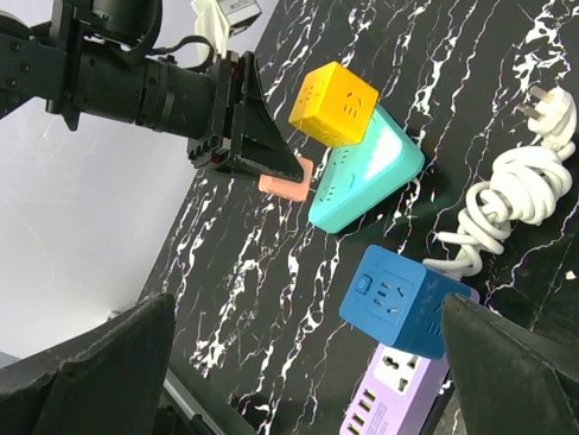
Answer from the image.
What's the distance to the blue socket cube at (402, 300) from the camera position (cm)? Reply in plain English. Close to 30 centimeters.
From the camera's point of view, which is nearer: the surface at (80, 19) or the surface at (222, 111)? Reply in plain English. The closer one is the surface at (80, 19).
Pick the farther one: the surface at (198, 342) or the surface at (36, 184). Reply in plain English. I think the surface at (36, 184).
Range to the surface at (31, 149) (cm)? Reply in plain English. 70 centimeters.
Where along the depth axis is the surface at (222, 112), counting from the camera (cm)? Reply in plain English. I'd estimate 40 centimeters.
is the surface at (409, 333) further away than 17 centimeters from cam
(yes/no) yes
